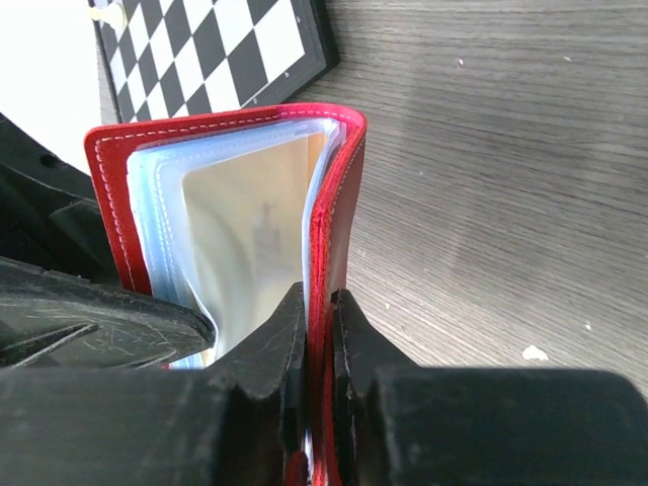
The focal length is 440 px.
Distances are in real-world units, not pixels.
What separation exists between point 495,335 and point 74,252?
0.603 ft

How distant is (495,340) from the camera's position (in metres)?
0.202

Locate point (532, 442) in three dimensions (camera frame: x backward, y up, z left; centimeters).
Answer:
(-3.0, -1.4, -1.5)

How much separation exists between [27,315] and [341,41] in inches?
7.73

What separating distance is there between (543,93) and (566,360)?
0.109m

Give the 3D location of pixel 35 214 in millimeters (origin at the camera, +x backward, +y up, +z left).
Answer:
(-162, 11, 106)

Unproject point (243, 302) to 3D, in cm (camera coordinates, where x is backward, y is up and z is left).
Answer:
(-14.2, -1.9, 2.6)

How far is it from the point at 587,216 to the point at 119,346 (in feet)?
0.570

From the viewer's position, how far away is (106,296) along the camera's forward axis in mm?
134

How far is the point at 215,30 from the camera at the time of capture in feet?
0.961

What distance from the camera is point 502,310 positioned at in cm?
19.6

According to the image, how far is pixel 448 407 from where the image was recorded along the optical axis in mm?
32

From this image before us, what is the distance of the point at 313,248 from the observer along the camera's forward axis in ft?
0.320

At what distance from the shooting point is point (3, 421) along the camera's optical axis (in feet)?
0.103

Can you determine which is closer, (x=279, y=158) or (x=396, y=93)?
(x=279, y=158)

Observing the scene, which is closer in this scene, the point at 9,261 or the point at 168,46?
the point at 9,261

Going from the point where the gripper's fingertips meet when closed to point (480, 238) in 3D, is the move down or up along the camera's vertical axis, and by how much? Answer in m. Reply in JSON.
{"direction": "up", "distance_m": 0.019}

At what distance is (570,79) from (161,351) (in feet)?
0.572

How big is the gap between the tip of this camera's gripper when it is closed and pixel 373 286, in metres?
0.110

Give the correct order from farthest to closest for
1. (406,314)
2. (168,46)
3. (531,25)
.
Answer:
(168,46), (406,314), (531,25)

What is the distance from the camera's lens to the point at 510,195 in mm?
184

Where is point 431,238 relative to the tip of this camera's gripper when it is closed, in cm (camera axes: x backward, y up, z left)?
(-6.9, 2.0, -5.5)

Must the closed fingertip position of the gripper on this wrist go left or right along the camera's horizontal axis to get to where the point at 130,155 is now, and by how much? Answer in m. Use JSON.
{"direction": "left", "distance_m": 0.057}

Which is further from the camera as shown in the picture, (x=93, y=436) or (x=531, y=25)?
(x=531, y=25)

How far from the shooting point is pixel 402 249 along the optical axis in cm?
23.4

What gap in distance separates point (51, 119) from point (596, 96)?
0.644m

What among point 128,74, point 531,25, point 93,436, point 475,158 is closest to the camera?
point 93,436
